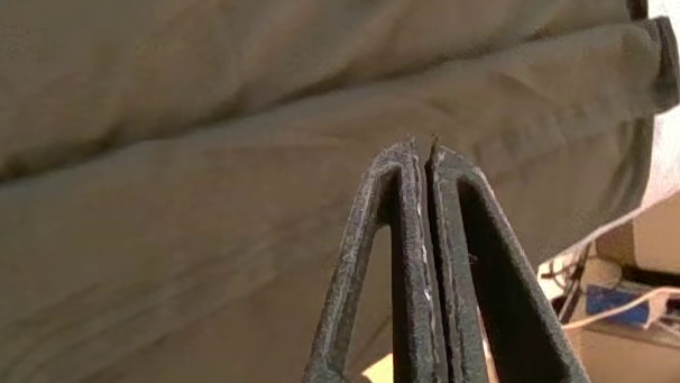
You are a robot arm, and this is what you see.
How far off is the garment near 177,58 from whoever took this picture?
10.3 inches
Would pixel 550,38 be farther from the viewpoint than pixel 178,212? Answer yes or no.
yes
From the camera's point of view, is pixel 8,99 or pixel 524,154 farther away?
pixel 524,154
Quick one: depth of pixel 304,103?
11.9 inches
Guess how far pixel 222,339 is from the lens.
11.3 inches
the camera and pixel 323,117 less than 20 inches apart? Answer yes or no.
yes
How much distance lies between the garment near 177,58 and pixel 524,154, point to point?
8.9 inches
